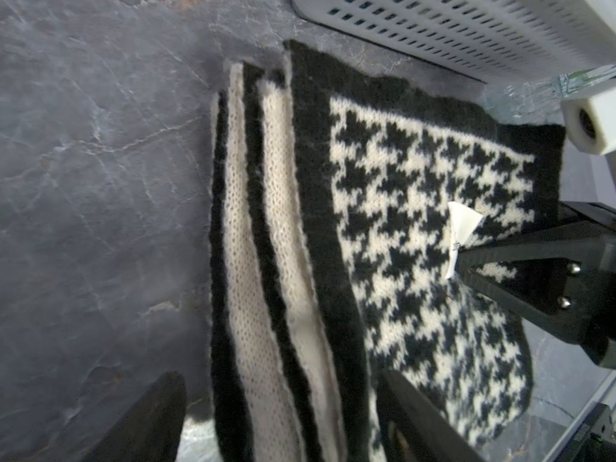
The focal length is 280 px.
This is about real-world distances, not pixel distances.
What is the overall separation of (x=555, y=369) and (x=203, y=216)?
43.1 centimetres

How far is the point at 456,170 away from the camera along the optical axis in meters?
0.18

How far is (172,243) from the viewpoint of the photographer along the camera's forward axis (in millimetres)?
117

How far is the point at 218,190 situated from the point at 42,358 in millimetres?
83

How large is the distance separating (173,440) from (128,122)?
11.4 centimetres

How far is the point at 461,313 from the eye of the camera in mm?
186

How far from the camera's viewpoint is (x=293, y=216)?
0.11 m

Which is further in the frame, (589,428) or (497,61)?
(589,428)

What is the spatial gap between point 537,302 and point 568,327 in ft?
0.06

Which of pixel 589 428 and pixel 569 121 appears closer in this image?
pixel 569 121

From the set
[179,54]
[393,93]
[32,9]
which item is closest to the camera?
[32,9]

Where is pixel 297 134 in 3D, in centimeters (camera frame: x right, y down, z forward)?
(-0.5, -3.8, 11.8)

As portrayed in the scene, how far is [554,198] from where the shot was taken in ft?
0.64

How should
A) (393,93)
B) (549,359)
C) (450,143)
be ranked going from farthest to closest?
(549,359)
(450,143)
(393,93)

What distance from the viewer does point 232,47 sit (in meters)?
0.14

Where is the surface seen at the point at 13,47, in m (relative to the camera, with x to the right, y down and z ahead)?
(-0.107, -0.062, 0.089)

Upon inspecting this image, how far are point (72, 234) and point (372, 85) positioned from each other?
150mm

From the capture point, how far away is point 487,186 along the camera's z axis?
190 mm

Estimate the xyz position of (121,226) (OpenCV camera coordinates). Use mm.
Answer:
(-75, -2, 106)

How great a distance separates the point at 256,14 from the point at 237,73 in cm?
6.0

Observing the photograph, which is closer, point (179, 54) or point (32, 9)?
point (32, 9)

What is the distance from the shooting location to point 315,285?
0.369 ft

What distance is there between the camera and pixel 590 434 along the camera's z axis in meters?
0.37
